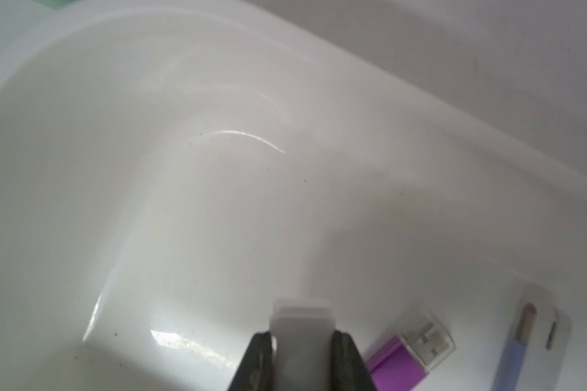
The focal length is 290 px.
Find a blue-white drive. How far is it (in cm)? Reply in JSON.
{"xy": [526, 375], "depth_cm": 12.5}
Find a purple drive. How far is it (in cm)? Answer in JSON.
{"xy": [394, 365], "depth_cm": 11.8}
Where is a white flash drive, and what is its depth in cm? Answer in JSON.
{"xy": [299, 315], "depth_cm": 8.8}
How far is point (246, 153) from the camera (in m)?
0.121
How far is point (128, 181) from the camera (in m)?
0.118
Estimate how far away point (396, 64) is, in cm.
12.6
